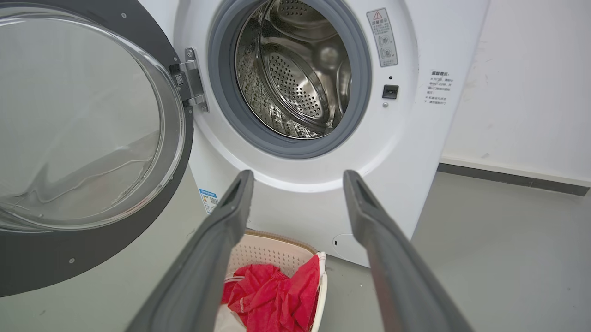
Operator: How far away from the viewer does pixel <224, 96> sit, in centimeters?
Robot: 51.6 cm.
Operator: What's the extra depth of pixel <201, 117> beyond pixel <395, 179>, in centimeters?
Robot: 14.2 cm.
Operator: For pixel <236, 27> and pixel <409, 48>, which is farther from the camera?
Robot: Pixel <236, 27>.
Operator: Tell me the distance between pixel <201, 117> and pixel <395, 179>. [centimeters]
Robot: 47.0 cm.
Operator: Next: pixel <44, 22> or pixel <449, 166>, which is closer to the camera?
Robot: Pixel <44, 22>.
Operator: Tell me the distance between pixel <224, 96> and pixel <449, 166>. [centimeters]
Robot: 93.8 cm.
